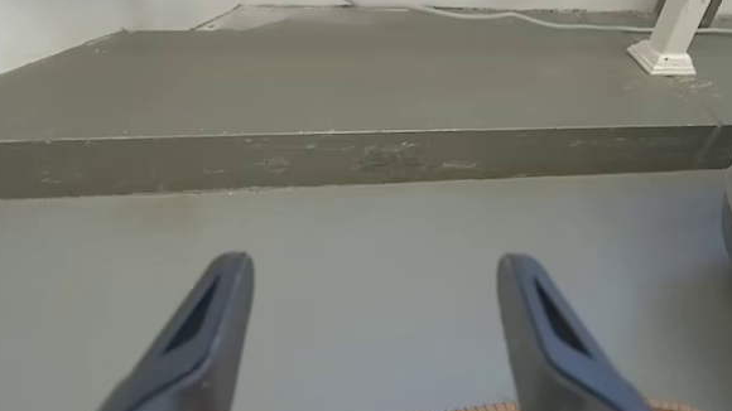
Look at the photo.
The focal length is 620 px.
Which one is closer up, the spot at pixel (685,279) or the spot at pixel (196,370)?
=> The spot at pixel (196,370)
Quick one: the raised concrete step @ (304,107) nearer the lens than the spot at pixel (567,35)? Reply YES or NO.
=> YES
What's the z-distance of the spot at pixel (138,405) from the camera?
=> 7.4 centimetres
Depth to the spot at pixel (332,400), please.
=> 50.9 centimetres
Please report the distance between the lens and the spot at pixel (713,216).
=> 73.7 centimetres
